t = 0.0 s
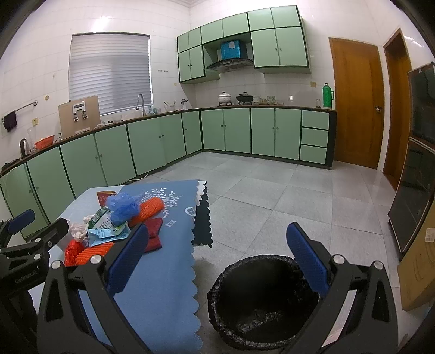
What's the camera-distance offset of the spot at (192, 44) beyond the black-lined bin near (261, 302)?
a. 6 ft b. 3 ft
a

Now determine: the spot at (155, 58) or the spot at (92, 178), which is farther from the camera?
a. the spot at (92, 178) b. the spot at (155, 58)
b

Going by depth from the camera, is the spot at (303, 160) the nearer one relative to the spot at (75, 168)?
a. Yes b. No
b

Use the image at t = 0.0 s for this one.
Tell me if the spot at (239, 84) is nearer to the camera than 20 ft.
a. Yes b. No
a

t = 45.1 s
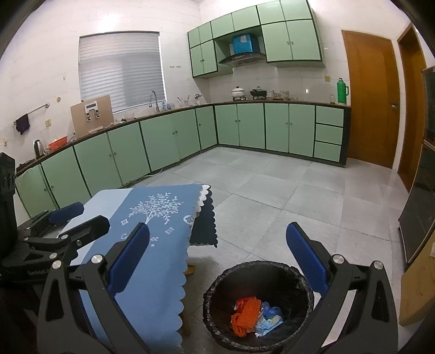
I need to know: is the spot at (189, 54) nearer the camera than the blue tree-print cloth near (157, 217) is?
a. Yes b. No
b

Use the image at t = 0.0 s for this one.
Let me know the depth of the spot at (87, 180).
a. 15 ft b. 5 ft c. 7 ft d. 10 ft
b

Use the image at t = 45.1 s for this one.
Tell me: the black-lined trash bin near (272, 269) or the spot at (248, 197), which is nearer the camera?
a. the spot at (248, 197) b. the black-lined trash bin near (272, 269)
b

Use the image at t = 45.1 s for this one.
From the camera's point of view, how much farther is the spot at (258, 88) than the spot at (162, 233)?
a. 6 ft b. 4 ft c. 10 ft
a

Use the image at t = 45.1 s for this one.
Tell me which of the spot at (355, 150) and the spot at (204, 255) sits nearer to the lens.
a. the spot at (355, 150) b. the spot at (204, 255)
b

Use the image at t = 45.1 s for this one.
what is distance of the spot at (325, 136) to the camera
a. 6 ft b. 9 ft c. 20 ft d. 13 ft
a

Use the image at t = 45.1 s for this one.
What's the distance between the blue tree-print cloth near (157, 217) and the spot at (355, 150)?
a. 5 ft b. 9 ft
b

